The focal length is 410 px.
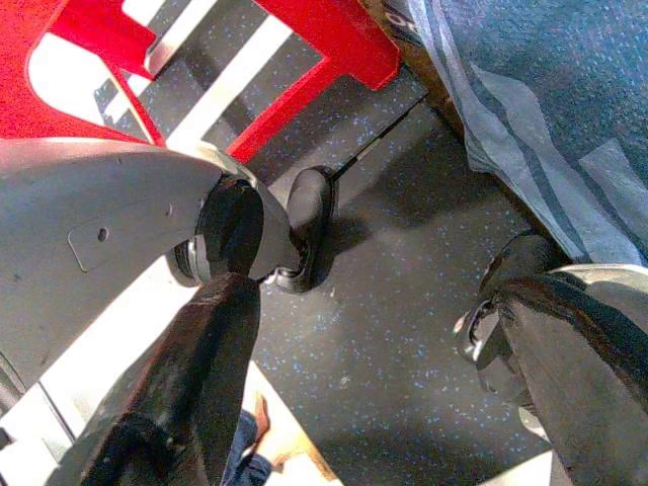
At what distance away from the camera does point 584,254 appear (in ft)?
1.033

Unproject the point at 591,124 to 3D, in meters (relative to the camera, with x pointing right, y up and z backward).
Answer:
(0.127, 0.055, -0.190)

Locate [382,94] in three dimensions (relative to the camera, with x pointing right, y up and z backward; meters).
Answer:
(0.089, 0.216, -0.603)

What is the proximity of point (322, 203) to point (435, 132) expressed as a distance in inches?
7.66

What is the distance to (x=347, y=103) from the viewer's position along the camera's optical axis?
0.623m

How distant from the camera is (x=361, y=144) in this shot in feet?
2.045

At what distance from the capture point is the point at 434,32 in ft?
0.944

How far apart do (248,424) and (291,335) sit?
8.38 inches

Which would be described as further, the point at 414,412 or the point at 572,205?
the point at 414,412

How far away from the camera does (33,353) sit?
0.150 meters

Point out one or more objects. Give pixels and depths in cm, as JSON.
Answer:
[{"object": "red plastic stool", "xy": [324, 42], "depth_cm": 45.5}, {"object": "dark speckled floor", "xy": [405, 304], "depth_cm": 62.1}]

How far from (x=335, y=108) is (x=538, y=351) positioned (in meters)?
0.591

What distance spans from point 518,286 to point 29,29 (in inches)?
14.35

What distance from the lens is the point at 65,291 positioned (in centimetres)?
15.8

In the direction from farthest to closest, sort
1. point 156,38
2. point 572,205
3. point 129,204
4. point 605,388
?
1. point 156,38
2. point 572,205
3. point 129,204
4. point 605,388

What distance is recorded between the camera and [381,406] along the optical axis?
656 millimetres

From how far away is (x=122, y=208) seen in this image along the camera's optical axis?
185 mm

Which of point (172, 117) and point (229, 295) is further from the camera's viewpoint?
point (172, 117)
